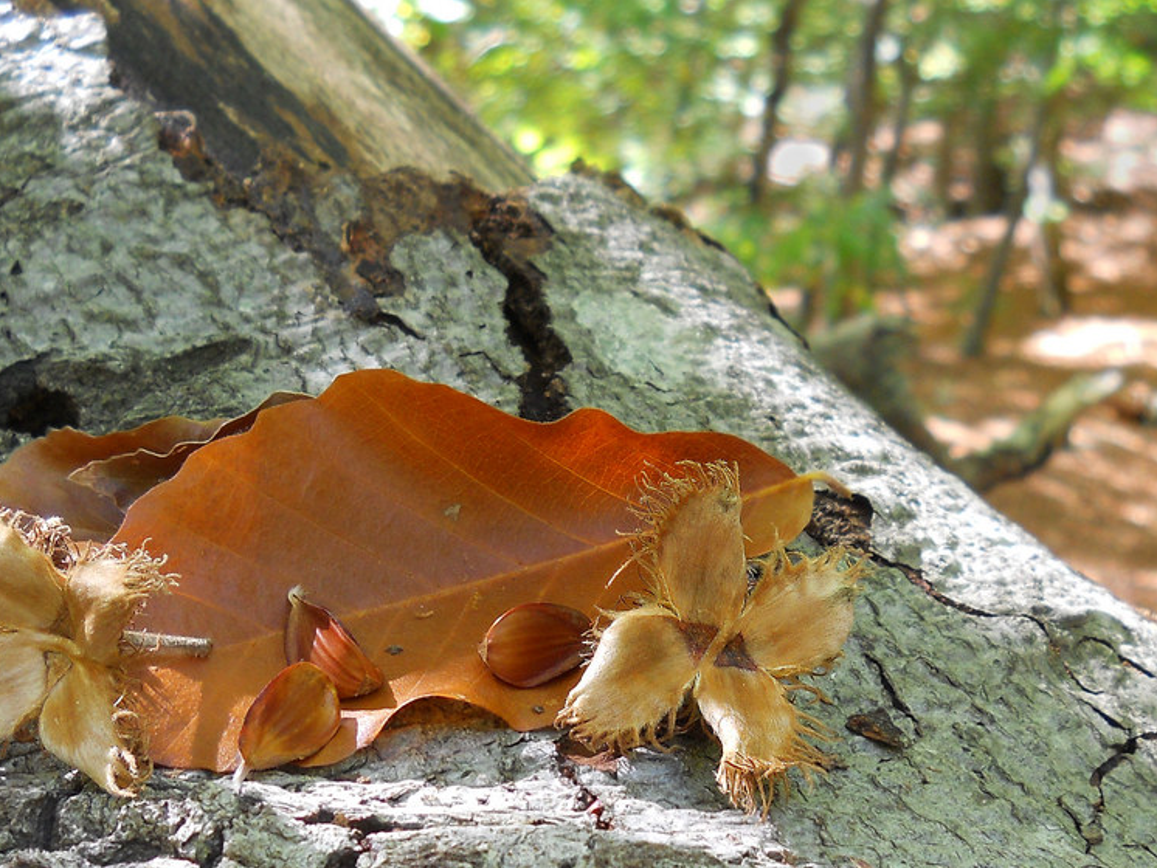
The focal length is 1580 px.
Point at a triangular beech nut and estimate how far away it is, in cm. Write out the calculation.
Position in the image: (289, 718)
Edge pixels: (239, 772), (328, 676)
Size in the image = sqrt((328 - 239)**2 + (772 - 676)**2) = 131 px
Real size ~ 1.5 cm
Distance = focal length * real size / size in the image = 1580 * 1.5 / 131 = 18.1 cm
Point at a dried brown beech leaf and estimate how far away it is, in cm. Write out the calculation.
Position in the image: (402, 549)
Edge pixels: (151, 609), (810, 481)
Size in the image = sqrt((810 - 151)**2 + (609 - 481)**2) = 671 px
Real size ~ 8.2 cm
Distance = focal length * real size / size in the image = 1580 * 8.2 / 671 = 19.3 cm
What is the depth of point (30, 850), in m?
0.17
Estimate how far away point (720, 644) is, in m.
0.18
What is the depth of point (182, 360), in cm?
21.0
